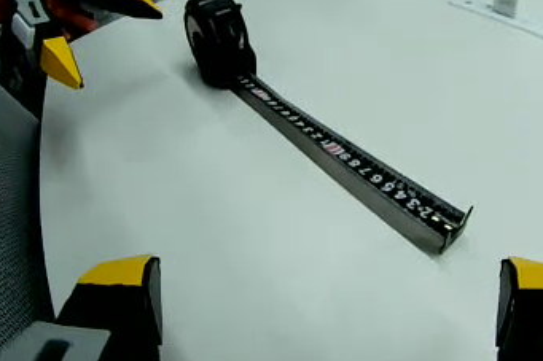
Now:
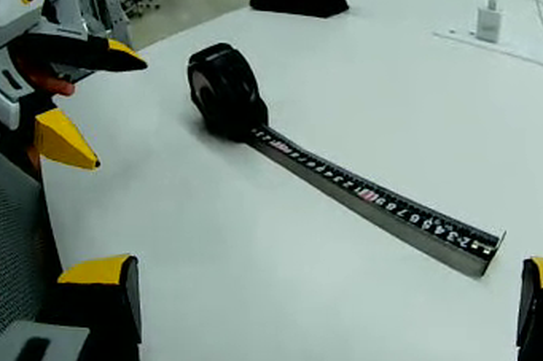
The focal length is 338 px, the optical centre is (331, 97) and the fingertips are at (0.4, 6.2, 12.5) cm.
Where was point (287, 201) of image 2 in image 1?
[258, 148]
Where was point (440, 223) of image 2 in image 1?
[402, 187]
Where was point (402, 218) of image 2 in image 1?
[363, 177]
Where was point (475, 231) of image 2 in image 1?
[440, 202]
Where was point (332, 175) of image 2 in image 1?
[303, 125]
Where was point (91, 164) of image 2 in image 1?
[76, 84]
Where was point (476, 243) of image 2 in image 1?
[438, 215]
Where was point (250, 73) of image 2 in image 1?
[240, 20]
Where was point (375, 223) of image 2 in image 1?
[336, 180]
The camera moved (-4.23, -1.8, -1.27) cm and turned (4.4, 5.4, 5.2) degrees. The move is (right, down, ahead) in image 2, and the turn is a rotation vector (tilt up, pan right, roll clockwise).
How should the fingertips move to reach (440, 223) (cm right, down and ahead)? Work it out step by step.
Same point in image 1: (402, 187)
Lens distortion: too large to triangulate
Estimated depth ≈ 20.7 cm
Right of the camera ≈ 7.3 cm
Down from the camera ≈ 8.5 cm
Offset = (right, down, depth) - fingertips = (7.3, 8.5, 20.7) - (0.4, 6.2, 12.5) = (6.9, 2.3, 8.2) cm
Would closing now pinch that exact spot? no
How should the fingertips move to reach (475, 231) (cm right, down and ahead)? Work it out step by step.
Same point in image 1: (440, 202)
Lens distortion: too large to triangulate
Estimated depth ≈ 19.5 cm
Right of the camera ≈ 9.5 cm
Down from the camera ≈ 8.8 cm
Offset = (right, down, depth) - fingertips = (9.5, 8.8, 19.5) - (0.4, 6.2, 12.5) = (9.1, 2.6, 7.0) cm
Would closing now pinch that exact spot? no
